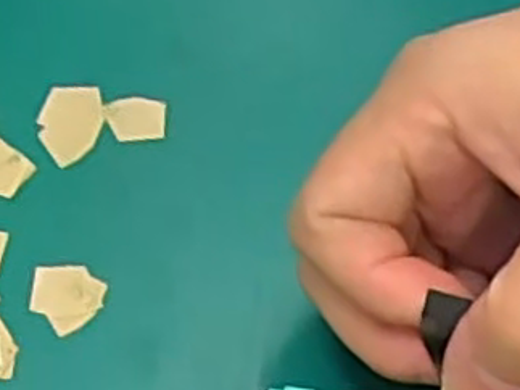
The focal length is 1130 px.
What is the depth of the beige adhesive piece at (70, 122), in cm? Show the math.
Opposite edges: (66, 86), (66, 169)
Physical size ≈ 2.3 cm
Apparent size = 169 - 86 = 83 px
Distance from the camera = focal length * physical size / apparent size = 1130 * 2.3 / 83 = 31.3 cm
